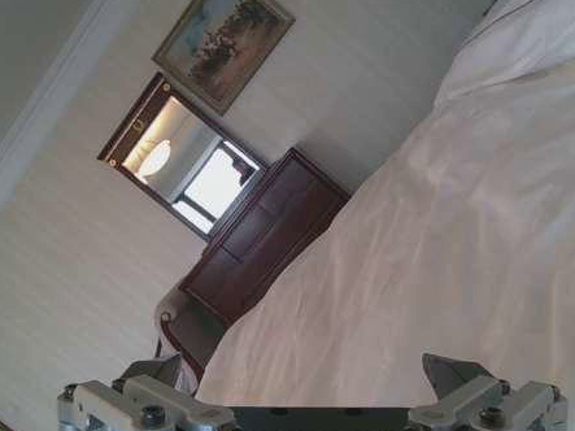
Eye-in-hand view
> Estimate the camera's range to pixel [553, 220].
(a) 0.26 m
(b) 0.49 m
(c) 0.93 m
(b)
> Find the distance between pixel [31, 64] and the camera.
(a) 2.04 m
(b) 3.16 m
(b)
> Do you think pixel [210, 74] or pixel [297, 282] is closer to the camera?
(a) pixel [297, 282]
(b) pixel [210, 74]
(a)
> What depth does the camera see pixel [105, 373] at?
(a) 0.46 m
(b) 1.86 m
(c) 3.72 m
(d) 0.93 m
(c)
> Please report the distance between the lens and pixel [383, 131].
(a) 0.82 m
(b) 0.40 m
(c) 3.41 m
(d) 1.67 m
(c)
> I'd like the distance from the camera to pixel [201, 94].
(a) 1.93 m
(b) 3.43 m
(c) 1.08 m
(b)
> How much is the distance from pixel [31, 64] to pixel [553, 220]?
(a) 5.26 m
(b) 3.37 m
(b)
